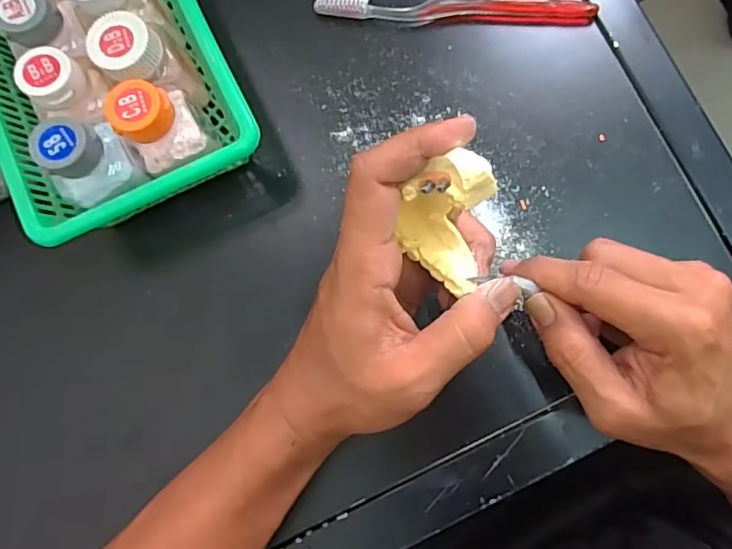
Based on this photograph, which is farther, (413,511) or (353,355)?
(413,511)

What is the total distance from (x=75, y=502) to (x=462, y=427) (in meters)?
0.29

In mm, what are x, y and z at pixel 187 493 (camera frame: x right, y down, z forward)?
(-84, 104, 289)

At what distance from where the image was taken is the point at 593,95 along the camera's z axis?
0.35 meters

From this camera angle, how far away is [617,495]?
0.44 metres

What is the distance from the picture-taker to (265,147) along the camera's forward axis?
14.73 inches

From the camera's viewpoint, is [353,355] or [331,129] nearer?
[353,355]

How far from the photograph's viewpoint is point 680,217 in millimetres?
338

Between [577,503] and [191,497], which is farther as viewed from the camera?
[577,503]

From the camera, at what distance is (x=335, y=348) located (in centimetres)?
25.9

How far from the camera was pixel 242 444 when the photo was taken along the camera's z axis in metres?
0.29

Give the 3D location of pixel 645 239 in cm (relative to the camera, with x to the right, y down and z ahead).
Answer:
(18.0, -2.3, 34.0)

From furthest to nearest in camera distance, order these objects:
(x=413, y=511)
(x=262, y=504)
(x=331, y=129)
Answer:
(x=331, y=129) > (x=413, y=511) > (x=262, y=504)

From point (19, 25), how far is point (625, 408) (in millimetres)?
370

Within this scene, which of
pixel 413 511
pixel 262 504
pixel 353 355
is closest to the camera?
pixel 353 355

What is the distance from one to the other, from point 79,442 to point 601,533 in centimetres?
40.1

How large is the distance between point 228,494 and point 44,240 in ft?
0.54

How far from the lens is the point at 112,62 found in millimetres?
307

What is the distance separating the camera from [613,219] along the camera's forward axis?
343 millimetres

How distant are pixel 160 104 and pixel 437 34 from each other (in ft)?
0.61

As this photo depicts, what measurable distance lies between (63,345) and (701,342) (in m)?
0.43

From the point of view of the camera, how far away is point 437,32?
0.37 m

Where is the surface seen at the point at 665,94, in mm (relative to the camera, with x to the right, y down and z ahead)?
(200, -120, 345)
